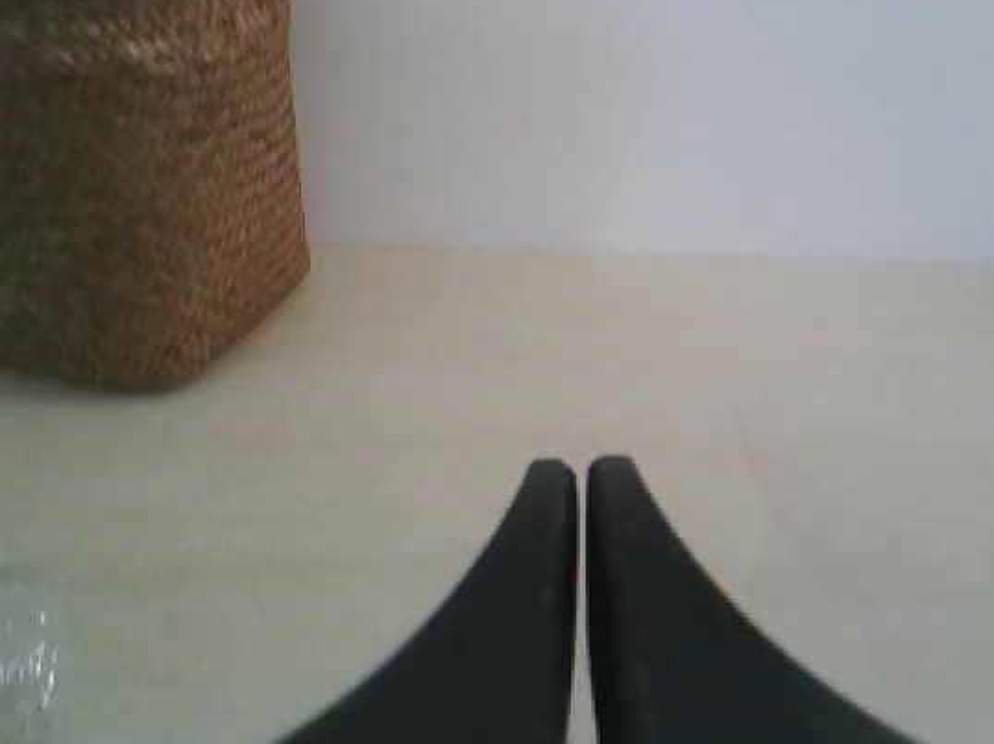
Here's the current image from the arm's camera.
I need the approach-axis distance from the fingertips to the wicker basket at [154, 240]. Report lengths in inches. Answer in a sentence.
Looking down the gripper's axis, the fingertips are behind the wicker basket at [154, 240] by 13.6 in.
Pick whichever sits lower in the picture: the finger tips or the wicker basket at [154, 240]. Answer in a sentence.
In the picture, the finger tips appear lower than the wicker basket at [154, 240].
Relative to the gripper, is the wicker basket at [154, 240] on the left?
Yes
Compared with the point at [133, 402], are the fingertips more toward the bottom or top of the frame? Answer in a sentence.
The fingertips are closer to the bottom edge than the point at [133, 402].
